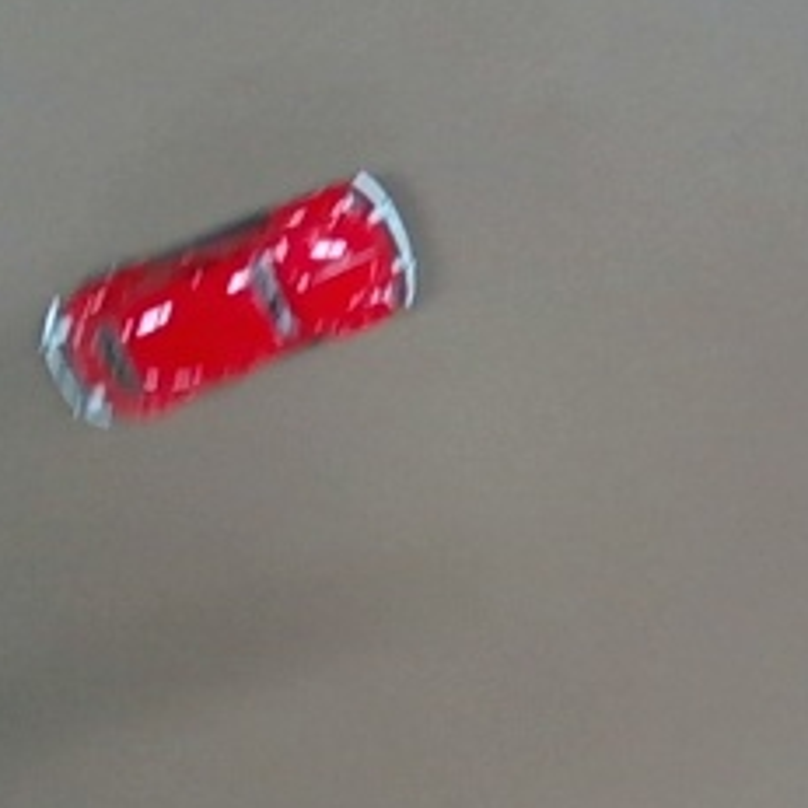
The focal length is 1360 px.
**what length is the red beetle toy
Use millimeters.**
The object referred to as the red beetle toy is roughly 122 mm long.

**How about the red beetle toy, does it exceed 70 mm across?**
no

